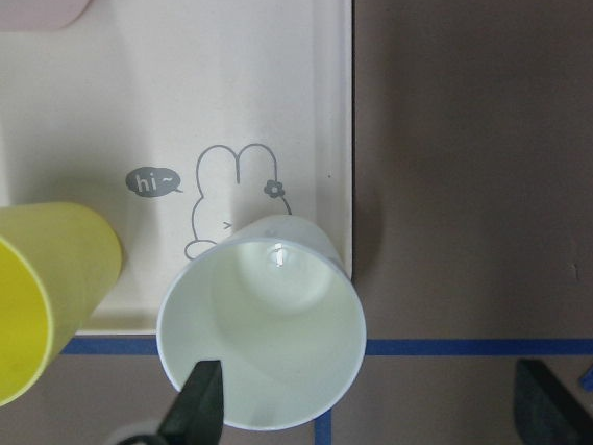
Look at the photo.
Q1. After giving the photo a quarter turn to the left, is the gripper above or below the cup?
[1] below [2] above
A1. 2

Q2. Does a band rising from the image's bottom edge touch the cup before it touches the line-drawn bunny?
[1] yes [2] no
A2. 1

